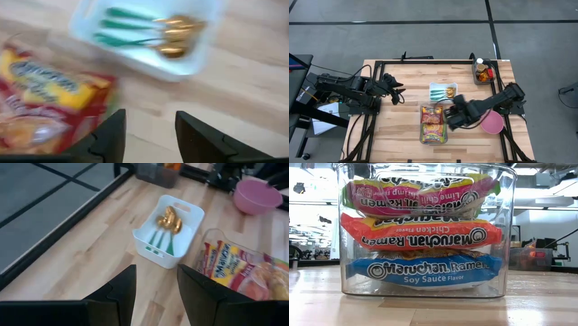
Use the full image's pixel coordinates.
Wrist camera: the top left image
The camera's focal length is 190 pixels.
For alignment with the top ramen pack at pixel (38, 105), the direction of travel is left.
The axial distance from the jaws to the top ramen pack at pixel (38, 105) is 0.086 m.
